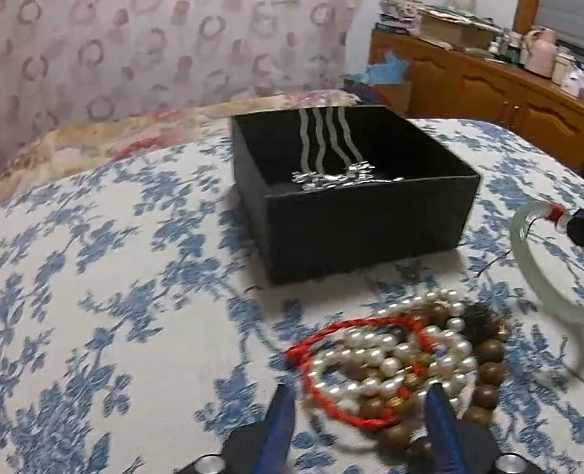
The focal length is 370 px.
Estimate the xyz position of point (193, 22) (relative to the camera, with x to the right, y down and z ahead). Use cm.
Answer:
(-56.7, -115.9, 172.1)

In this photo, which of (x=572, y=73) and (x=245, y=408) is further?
(x=572, y=73)

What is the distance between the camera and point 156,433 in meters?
0.136

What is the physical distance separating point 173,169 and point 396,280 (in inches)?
8.79

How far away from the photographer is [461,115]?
5.168ft

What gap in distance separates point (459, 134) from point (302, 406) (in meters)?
0.389

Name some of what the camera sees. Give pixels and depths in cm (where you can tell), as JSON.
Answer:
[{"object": "black open box", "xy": [362, 216], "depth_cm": 19.0}, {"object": "wooden sideboard", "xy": [544, 100], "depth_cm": 114.0}, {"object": "pale green jade bangle", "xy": [550, 288]}, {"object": "red cord bracelet", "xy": [399, 367]}]

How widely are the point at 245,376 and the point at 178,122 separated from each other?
124.9 centimetres

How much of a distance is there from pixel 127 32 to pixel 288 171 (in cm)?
189.2

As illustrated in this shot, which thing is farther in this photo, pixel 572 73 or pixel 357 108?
pixel 572 73

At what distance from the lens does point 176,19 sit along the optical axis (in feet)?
5.489

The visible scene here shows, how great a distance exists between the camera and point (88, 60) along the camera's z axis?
1597 mm

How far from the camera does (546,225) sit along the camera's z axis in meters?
0.262

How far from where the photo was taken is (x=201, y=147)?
36.1 cm

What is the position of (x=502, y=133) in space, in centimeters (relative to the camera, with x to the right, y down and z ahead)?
(28.0, -15.6, 44.4)

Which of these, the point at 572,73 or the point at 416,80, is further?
the point at 416,80

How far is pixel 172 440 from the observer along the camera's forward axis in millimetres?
134

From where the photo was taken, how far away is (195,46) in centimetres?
180.5
